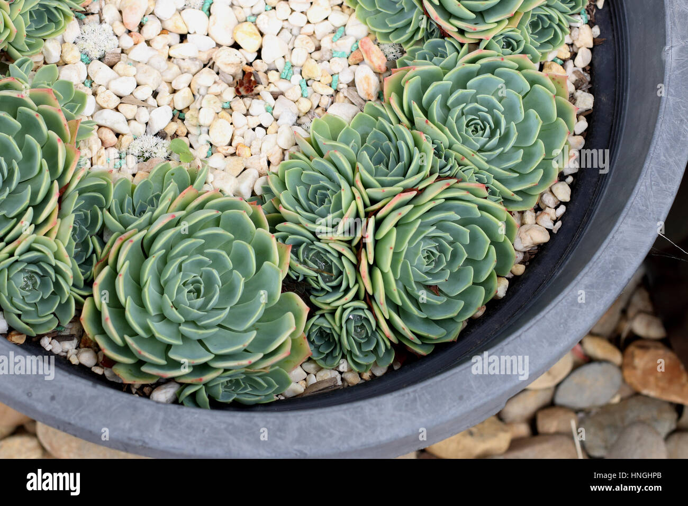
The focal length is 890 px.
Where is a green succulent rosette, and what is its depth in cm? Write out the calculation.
Position in the image: (197, 296)
Endpoints: (85, 302), (293, 294)
Span in the image = √((293 − 85)² + (302 − 294)²) = 208 px
True span ≈ 12.5 cm
Distance = focal length × true span / span in the image = 890 × 12.5 / 208 = 53.5 cm
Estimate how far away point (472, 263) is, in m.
0.572
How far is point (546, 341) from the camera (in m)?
0.527
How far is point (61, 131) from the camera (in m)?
0.546
